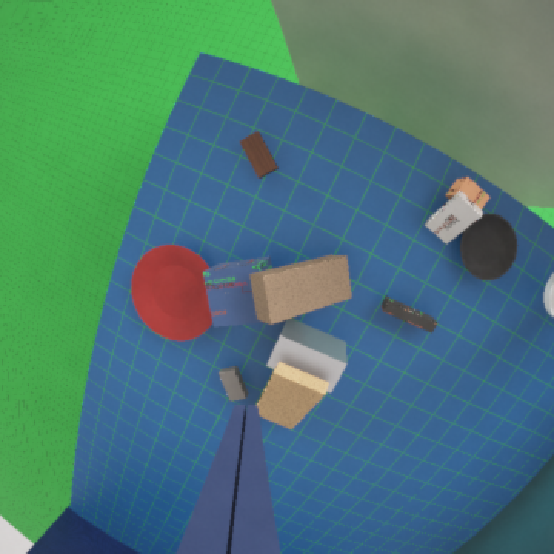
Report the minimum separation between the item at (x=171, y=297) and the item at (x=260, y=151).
Around 0.150 m.
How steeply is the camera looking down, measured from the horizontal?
Around 75 deg.
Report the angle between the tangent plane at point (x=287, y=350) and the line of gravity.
Around 89 deg.
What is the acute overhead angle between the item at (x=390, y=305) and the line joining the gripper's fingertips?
Around 23 deg.
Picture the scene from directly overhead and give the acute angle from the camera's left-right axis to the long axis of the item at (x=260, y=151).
Around 63 deg.
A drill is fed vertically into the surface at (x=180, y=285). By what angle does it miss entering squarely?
Around 0 deg.
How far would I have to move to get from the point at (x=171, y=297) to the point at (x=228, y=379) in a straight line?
Around 0.167 m.
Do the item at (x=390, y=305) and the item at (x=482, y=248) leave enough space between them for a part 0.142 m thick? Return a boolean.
False
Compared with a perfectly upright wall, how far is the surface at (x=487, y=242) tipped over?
Around 90 deg.
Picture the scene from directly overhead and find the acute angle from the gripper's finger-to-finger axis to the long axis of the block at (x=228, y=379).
Around 72 deg.
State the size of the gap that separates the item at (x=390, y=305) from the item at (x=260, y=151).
Around 0.249 m.
